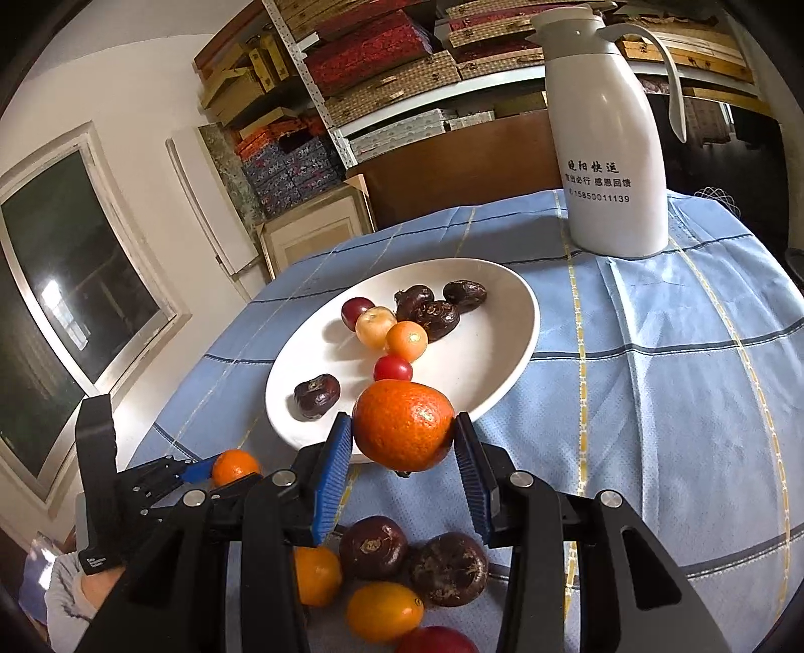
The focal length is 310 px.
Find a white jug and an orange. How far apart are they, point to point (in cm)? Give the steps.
White jug: pixel (601, 118), depth ~ 20.0 cm
Orange: pixel (400, 420), depth ~ 11.0 cm
Offset in the image plane ~ 32.1 cm
Depth offset = 20.0 - 11.0 = 9.0 cm
Distance = sqrt(offset in the image plane**2 + depth offset**2) = sqrt(32.1**2 + 9.0**2) = 33.3 cm
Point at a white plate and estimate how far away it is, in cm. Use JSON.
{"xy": [476, 363], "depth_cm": 24.4}
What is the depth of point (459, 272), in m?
0.33
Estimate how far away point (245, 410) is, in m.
0.33
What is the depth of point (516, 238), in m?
0.40
